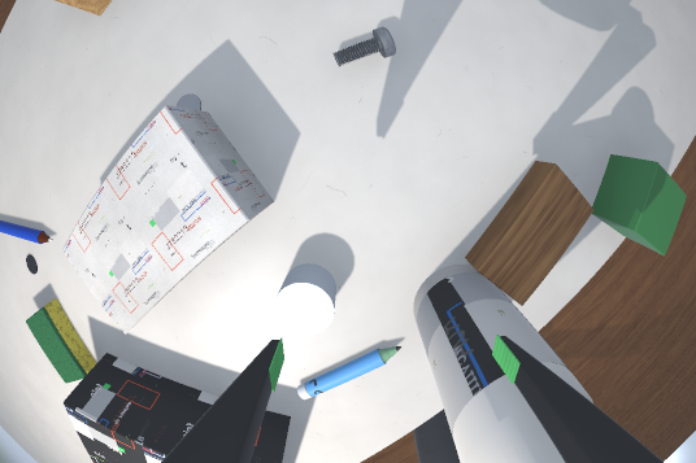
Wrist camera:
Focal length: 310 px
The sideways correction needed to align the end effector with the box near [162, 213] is 11.3 centimetres to the left.
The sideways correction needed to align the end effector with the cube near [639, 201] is 17.5 centimetres to the right.
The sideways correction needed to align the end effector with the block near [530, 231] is 9.6 centimetres to the right.
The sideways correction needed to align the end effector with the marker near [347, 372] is 1.9 centimetres to the left.
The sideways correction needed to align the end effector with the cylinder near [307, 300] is 4.2 centimetres to the left.
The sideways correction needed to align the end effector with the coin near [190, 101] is 11.9 centimetres to the left.
